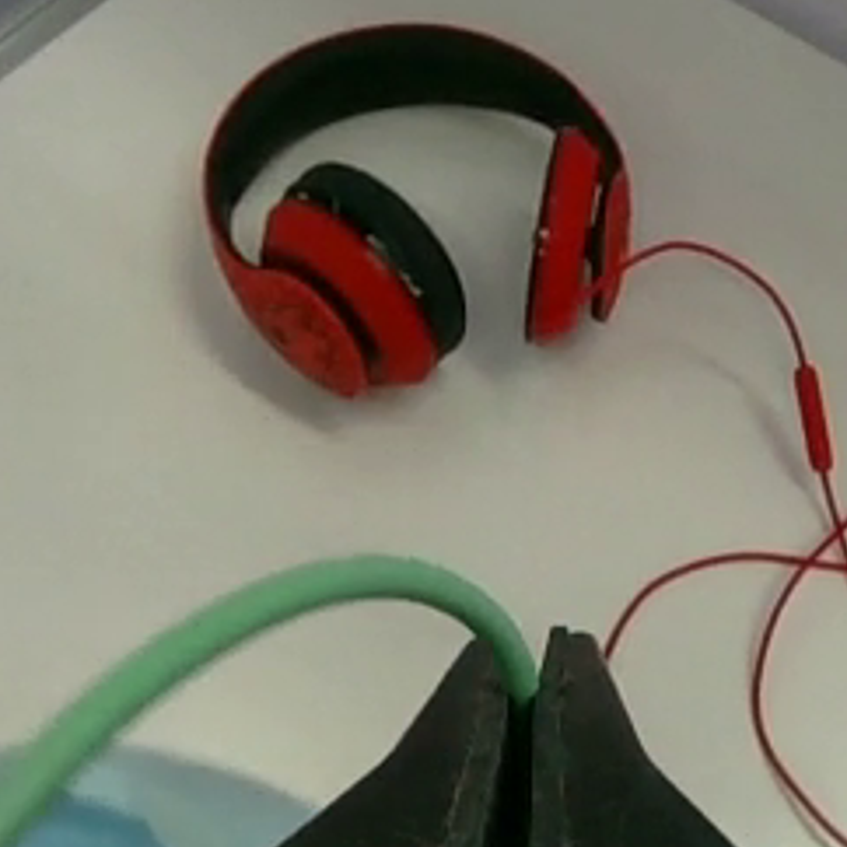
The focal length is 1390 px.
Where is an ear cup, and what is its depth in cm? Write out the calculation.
Location: (341, 190)
Edge pixels: (316, 167), (464, 322)
Span in the image = √((464 - 316)² + (322 - 167)²) = 214 px
Real span ≈ 7.8 cm
Depth = focal length × real span / span in the image = 1390 × 7.8 / 214 = 50.7 cm
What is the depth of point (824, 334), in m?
0.589
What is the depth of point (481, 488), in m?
0.547
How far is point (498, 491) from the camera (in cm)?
54.7
